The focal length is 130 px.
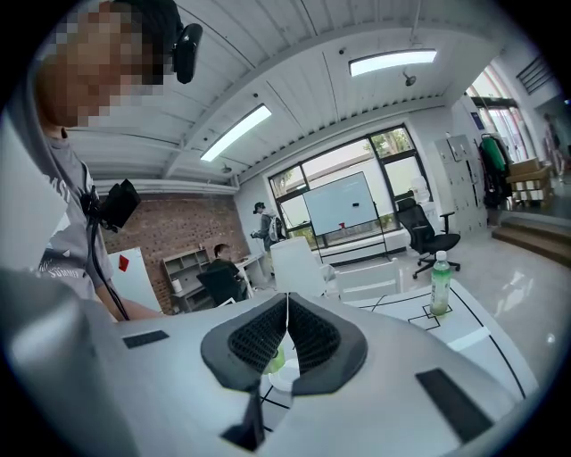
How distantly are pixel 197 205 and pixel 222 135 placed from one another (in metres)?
1.854

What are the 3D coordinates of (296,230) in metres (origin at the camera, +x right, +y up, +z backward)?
(0.273, -0.038, -3.506)

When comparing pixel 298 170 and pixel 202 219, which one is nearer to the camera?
pixel 202 219

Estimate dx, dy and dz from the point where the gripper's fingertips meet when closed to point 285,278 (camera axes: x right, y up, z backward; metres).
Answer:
(0.006, -0.091, -0.272)

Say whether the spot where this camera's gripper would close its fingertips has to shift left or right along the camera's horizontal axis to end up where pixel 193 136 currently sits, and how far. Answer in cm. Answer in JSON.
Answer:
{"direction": "left", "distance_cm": 121.0}

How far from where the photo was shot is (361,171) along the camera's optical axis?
207.4 cm

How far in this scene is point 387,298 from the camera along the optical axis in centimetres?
46.5

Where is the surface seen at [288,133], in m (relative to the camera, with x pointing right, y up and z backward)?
(0.047, 1.868, -2.306)

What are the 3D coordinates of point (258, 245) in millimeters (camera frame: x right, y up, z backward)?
(-782, -442, -3719)

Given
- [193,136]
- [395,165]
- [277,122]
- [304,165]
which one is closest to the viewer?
[193,136]

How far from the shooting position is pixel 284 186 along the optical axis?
3.401m

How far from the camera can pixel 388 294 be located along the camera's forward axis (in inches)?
24.74

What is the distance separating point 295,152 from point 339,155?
3.293 feet

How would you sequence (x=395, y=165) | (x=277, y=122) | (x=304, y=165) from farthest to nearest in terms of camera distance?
(x=304, y=165) → (x=395, y=165) → (x=277, y=122)

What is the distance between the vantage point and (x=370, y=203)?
2102 millimetres

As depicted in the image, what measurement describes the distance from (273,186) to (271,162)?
701 millimetres

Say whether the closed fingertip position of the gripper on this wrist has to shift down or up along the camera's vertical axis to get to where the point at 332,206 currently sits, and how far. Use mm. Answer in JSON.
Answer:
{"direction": "up", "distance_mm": 469}

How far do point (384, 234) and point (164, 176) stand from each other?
4473 mm

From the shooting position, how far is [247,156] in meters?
2.700

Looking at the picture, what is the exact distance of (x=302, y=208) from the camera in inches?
132.17

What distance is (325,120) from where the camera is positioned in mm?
2139

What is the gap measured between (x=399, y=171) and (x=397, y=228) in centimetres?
122.3

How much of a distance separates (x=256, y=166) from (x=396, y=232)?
3.566m

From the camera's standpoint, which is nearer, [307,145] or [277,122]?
[277,122]

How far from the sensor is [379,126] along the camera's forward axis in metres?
2.046

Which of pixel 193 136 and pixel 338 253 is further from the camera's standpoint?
pixel 338 253

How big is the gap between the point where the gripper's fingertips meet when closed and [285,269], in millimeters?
280
